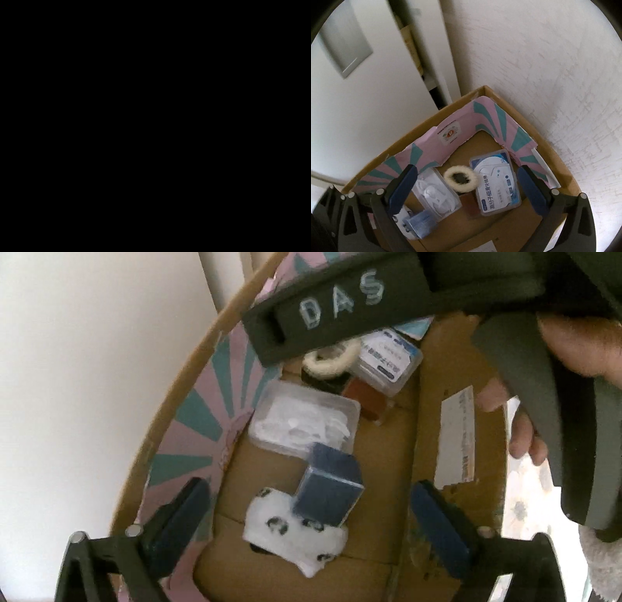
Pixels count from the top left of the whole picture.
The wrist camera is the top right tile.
[INFO] depth separation the spot at pixel x=558, y=81 to the spot at pixel x=461, y=217: 2.1 inches
[INFO] depth separation the spot at pixel x=550, y=44 to the spot at pixel x=486, y=147: 4.7 inches
[INFO] line length the spot at pixel x=462, y=222 to the spot at pixel x=479, y=232: 1.3 inches
[INFO] the spot at pixel x=479, y=232 z distance from camera: 5.3 inches
[INFO] range the spot at pixel x=486, y=147 to the spot at pixel x=558, y=81: 5.8 inches
[INFO] the spot at pixel x=451, y=223 distance from lens: 5.7 inches
